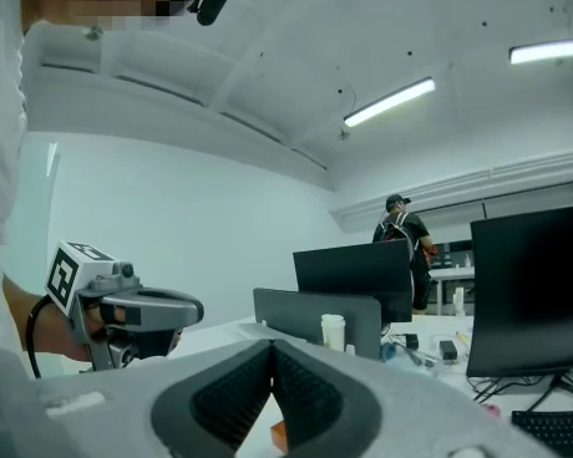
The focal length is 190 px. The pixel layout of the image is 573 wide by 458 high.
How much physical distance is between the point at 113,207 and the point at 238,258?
4.522 ft

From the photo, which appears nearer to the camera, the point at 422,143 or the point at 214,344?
the point at 214,344

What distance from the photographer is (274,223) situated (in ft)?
8.648

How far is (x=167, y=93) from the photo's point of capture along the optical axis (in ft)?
6.221

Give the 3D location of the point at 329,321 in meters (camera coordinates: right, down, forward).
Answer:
(0.165, 0.345, 0.647)

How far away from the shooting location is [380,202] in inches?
126.97

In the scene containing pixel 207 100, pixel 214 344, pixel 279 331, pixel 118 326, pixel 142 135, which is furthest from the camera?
pixel 207 100

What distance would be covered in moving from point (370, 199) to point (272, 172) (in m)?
1.792

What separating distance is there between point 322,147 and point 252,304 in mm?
3404

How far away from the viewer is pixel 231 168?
2345 millimetres

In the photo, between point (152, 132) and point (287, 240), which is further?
point (287, 240)

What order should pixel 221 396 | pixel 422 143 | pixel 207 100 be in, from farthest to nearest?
pixel 422 143 > pixel 207 100 > pixel 221 396

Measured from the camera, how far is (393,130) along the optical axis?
3.162 metres

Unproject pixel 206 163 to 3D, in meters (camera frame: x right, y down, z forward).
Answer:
(-0.957, -0.802, 2.096)

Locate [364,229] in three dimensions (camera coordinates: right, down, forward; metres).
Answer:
(1.638, 0.000, 3.817)

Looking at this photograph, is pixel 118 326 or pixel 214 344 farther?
pixel 214 344

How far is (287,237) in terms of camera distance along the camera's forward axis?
8.996 feet

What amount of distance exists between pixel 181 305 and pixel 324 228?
3.442m

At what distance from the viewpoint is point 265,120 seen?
2996 millimetres

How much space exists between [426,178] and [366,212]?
1270 mm

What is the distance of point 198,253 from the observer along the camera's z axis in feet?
5.826

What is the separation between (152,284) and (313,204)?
2817 mm

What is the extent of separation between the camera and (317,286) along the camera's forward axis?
1012 mm
